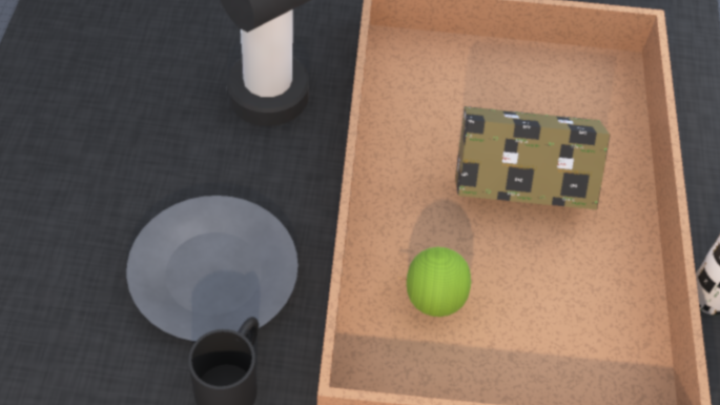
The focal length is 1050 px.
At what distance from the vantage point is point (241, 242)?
1.235 m

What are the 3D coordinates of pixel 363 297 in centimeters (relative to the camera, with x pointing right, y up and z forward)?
(0.4, -10.9, 120.3)

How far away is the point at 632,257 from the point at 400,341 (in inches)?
12.02

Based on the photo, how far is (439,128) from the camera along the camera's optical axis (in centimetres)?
135.0

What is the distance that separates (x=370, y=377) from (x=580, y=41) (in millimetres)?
586

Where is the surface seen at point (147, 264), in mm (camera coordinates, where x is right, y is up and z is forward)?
(-244, -71, 1201)

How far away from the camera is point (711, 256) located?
116.2 cm

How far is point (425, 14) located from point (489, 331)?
471 millimetres

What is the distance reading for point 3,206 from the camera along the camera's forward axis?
1.249m

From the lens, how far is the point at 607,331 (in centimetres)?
119.6

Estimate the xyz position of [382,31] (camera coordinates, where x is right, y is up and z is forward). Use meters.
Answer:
(0.031, 0.237, 1.443)

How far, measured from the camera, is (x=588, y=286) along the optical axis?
1.228 m

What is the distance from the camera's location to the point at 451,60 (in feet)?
4.656

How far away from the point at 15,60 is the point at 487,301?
696 mm

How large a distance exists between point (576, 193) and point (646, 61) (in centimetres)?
28.7

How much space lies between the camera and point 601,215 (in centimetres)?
128.7

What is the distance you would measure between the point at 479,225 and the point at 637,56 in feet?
1.228

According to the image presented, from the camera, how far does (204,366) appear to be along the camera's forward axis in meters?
1.124
